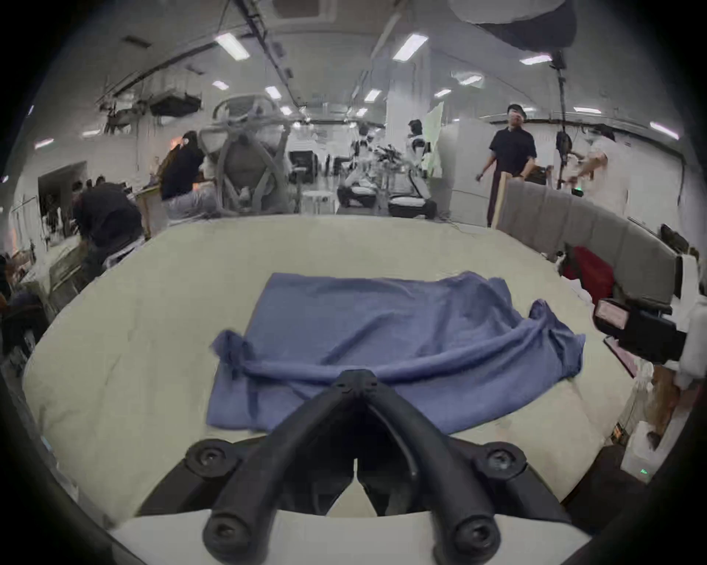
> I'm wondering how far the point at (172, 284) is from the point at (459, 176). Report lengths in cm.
approximately 338.3 cm
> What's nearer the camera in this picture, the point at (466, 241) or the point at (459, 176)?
the point at (466, 241)
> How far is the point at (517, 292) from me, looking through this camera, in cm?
approximately 46.1 cm
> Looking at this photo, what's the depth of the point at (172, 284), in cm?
approximately 37.4 cm
